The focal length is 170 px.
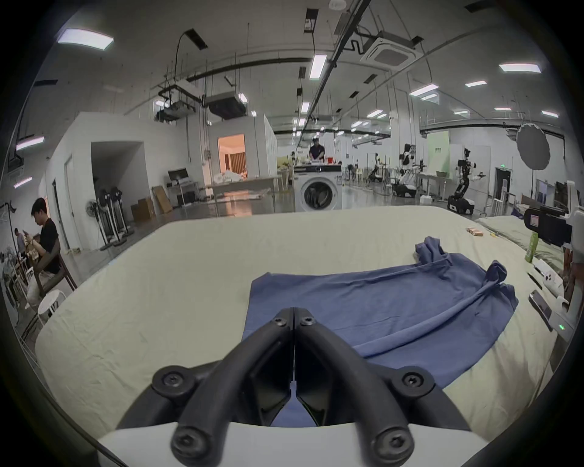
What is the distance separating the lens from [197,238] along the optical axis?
69.0 centimetres

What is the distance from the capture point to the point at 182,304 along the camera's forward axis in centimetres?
32.2

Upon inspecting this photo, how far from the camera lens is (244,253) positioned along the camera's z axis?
21.62 inches

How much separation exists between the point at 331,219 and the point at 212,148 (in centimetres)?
695.3

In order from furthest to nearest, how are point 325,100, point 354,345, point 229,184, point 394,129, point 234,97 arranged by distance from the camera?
point 325,100 → point 394,129 → point 234,97 → point 229,184 → point 354,345

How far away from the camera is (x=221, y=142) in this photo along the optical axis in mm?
6144

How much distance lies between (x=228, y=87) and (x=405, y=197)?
8.25 meters

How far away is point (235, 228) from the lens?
0.79 metres

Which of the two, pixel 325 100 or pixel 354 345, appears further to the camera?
pixel 325 100

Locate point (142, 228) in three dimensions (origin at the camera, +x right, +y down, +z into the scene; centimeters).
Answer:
(-355.2, -12.6, 306.1)

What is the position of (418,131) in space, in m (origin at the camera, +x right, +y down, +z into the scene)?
(5.062, -4.134, 4.897)

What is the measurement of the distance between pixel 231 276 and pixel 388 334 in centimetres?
38.6

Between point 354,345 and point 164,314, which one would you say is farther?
point 164,314

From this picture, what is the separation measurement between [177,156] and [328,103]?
7.13 m

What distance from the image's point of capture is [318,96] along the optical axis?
516.9 cm

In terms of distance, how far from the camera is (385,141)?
662.1cm

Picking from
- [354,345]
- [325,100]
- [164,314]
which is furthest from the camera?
[325,100]

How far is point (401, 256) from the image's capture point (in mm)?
455

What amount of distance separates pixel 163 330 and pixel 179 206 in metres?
5.98

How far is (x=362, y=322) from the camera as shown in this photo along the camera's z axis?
0.27 metres

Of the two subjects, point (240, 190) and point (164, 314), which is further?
point (240, 190)

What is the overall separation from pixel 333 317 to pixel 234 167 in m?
7.48

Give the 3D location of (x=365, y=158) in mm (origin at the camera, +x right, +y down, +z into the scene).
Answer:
(3375, -3474, 7055)
